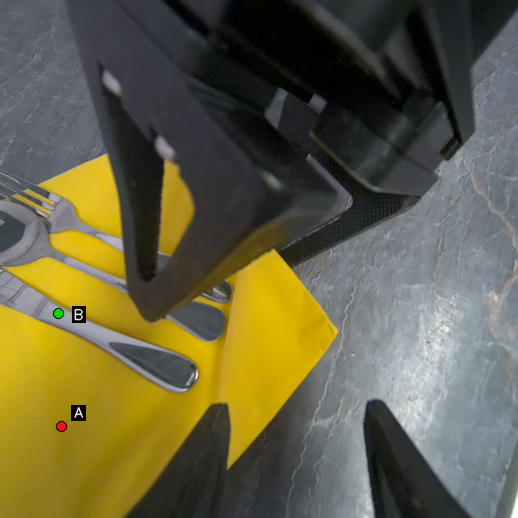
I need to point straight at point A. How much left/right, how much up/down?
left by 115 millimetres, then down by 50 millimetres
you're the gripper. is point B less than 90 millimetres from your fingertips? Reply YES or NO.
NO
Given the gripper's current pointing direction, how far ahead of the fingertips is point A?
35 millimetres
